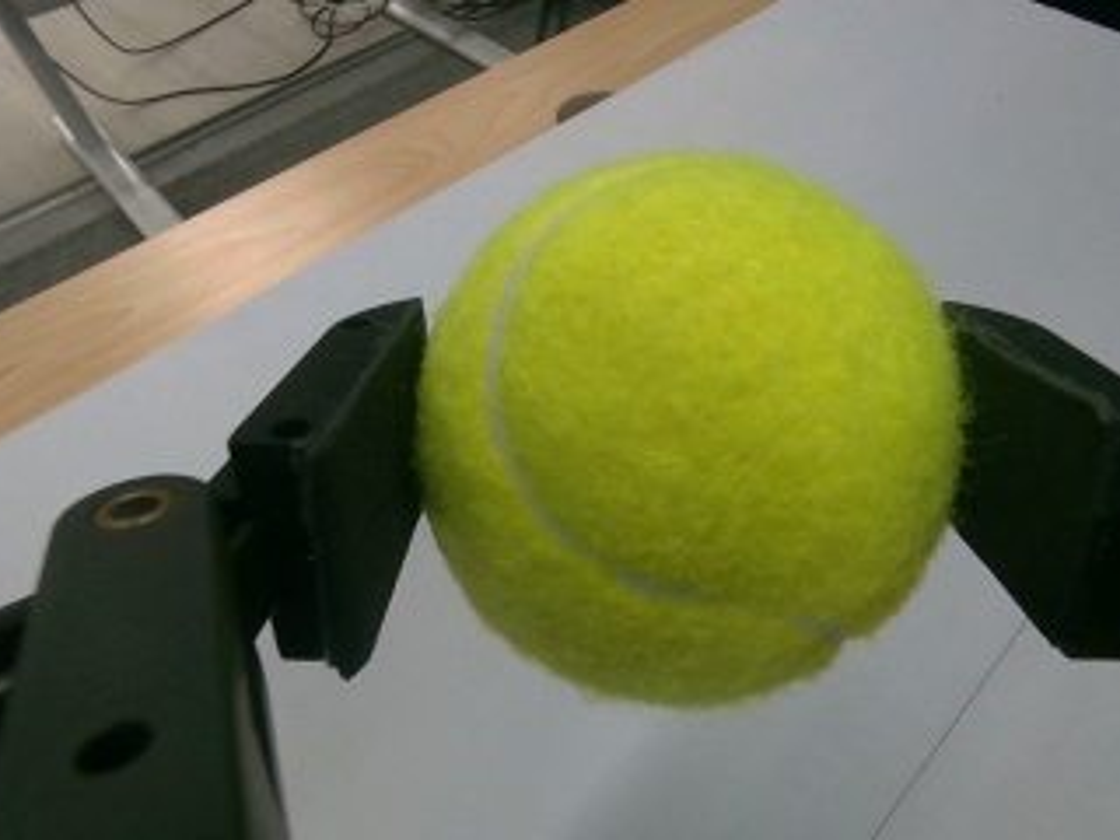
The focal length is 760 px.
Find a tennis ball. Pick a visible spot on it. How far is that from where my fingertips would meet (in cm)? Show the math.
Where the fingertips would meet: at (663, 387), depth ≈ 10.8 cm
Tennis ball: at (687, 390), depth ≈ 8.2 cm
Ahead = object depth - fingertip depth = 8.2 - 10.8 = -2.6 cm
Right of the fingertips ≈ 0.2 cm
Down from the fingertips ≈ 0.1 cm
Distance = √(ahead² + right² + down²) = √((-2.6)² + 0.2² + 0.1²) = 2.6 cm
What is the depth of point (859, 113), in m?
0.396
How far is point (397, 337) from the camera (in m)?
0.098
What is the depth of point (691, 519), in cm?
8.2
